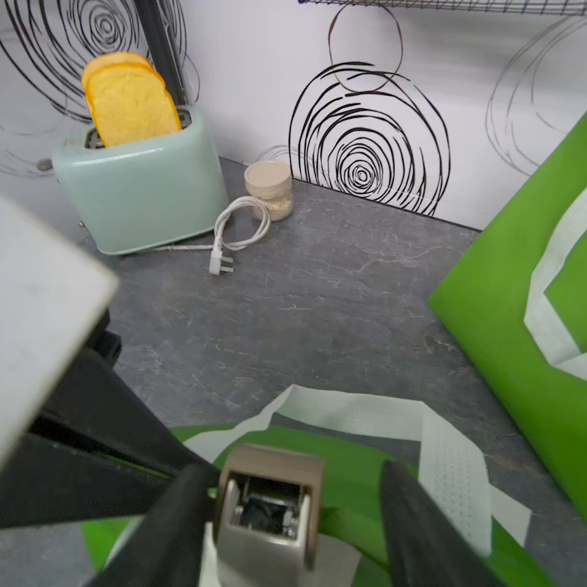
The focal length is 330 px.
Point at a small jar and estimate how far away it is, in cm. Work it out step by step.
Location: (268, 180)
Edges: (267, 160), (269, 210)
Size in pixels = √((269 − 267)² + (210 − 160)²) = 50 px
Physical size ≈ 8.1 cm
Depth = focal length × physical size ÷ size in pixels = 330 × 8.1 ÷ 50 = 53.5 cm
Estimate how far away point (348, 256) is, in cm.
51.8
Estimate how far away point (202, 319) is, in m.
0.46
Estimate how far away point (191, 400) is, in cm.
38.8
